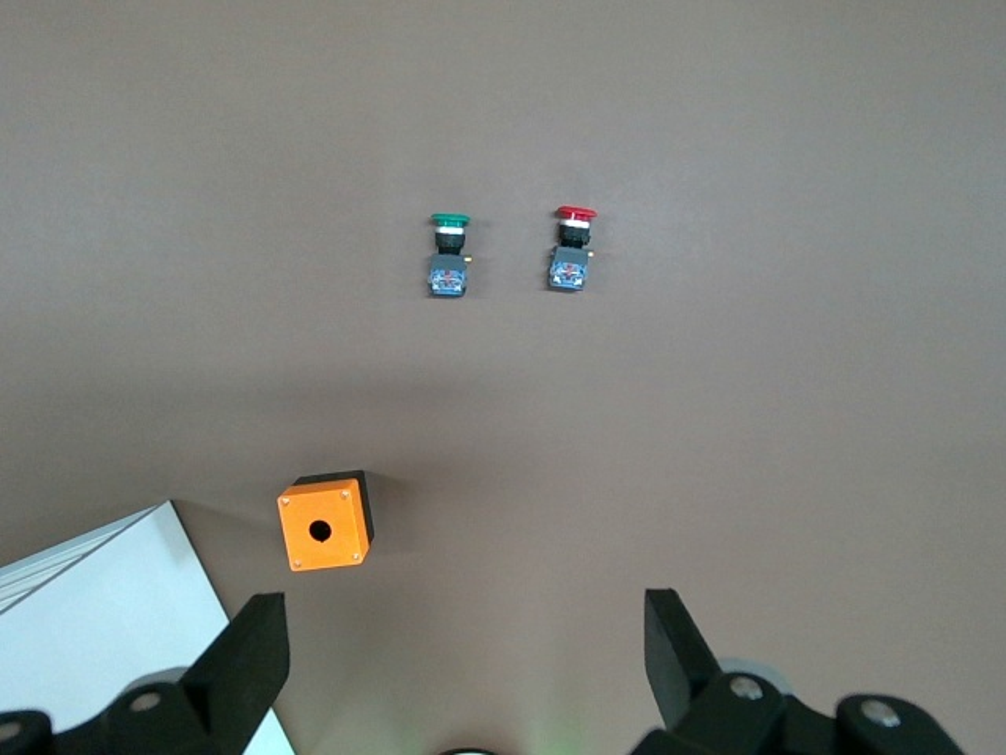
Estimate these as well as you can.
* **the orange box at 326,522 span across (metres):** 0.085
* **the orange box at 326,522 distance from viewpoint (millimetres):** 604
